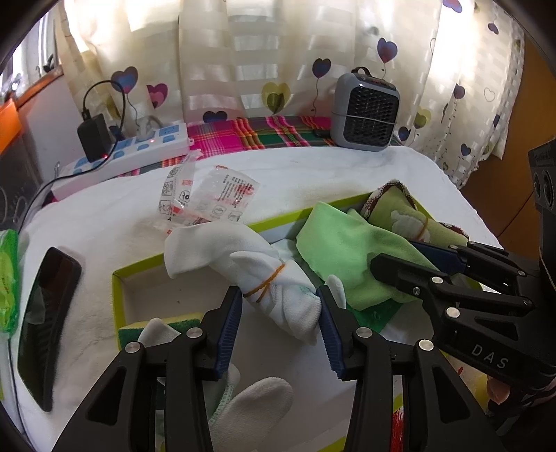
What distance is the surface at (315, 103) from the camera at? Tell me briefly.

The range from the camera to the surface at (315, 103) is 37.7 centimeters.

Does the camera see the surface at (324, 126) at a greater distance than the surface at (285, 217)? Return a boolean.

true

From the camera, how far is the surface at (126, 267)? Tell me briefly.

The surface at (126, 267) is at a depth of 11.5 centimeters.

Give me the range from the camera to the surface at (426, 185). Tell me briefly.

In this image, the depth of the surface at (426, 185) is roughly 28.3 centimeters.

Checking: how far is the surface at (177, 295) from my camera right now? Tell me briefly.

The camera is separated from the surface at (177, 295) by 13.9 centimeters.

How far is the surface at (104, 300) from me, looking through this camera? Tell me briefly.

From where the picture was taken, the surface at (104, 300) is about 12.7 centimeters away.

